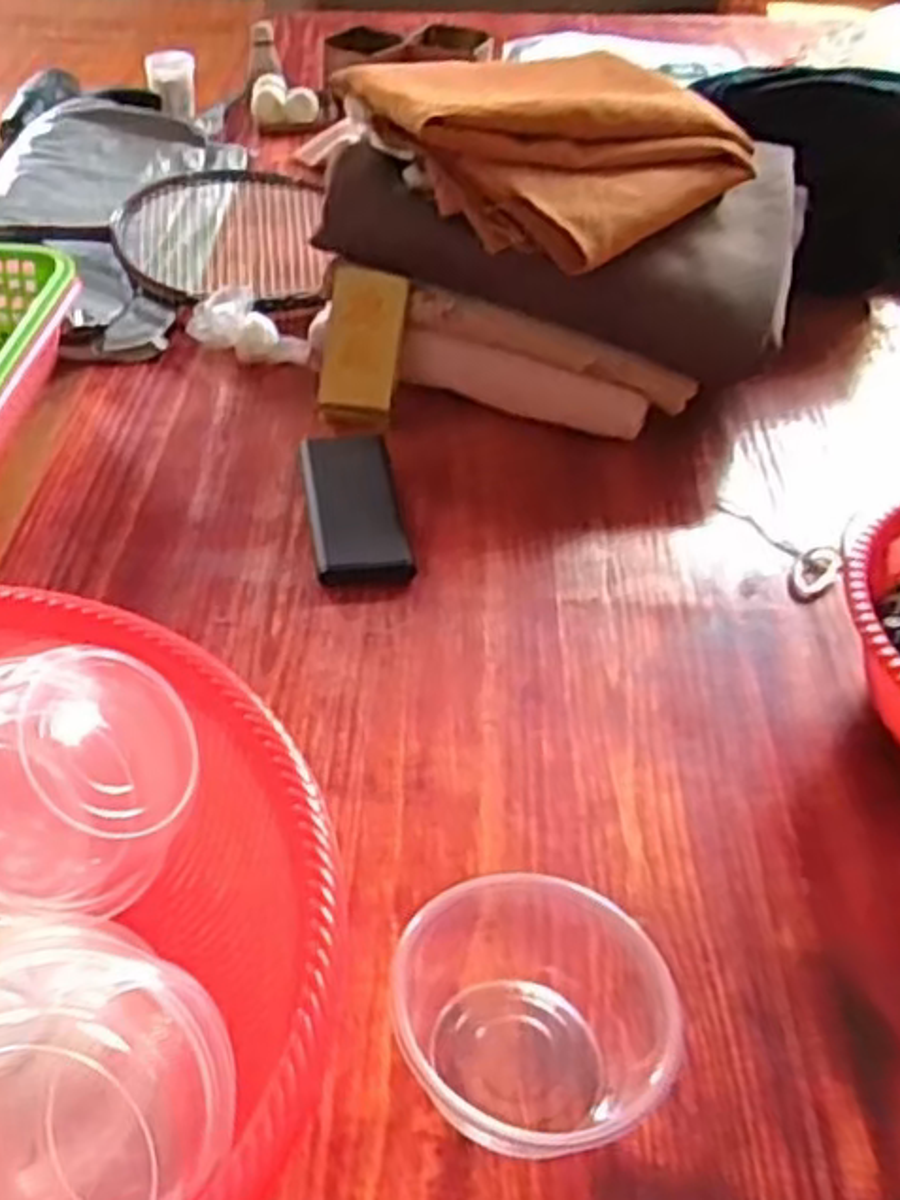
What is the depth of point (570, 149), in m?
0.794
